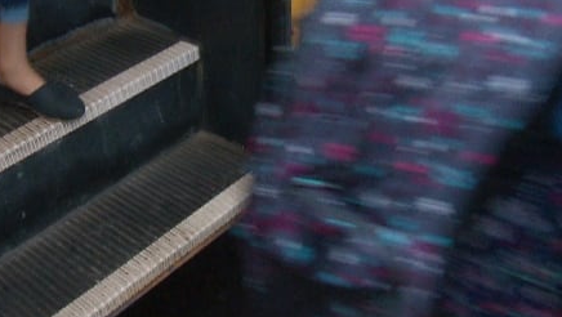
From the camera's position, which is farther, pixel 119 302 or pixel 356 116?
pixel 119 302

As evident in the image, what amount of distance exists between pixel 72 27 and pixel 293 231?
1.62 metres

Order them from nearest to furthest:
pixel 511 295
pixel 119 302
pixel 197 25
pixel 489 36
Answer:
pixel 489 36 → pixel 511 295 → pixel 119 302 → pixel 197 25

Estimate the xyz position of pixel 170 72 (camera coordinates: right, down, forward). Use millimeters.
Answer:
(-293, -228, 1993)

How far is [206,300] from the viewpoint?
2047mm

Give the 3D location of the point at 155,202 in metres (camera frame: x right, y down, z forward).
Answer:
(-0.32, 0.11, 1.93)

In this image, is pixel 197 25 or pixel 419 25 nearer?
pixel 419 25

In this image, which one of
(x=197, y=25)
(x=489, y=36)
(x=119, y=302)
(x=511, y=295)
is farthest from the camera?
(x=197, y=25)

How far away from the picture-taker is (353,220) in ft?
1.96

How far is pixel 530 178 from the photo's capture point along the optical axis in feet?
2.02

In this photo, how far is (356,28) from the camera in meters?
0.62

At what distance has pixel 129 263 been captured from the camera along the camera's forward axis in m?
1.75

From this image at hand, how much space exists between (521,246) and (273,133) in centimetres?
23

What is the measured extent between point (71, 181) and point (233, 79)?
1.67 feet

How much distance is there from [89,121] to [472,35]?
1.40m

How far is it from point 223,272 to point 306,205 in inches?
60.5

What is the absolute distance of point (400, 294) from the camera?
1.96 feet

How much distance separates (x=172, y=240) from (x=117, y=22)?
28.9 inches

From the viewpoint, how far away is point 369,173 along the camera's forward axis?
591 millimetres

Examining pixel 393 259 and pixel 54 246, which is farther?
pixel 54 246

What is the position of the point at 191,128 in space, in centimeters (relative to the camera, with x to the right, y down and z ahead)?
(-26, -9, 216)

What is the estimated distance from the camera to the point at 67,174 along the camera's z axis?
1.84 metres

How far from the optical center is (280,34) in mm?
1925
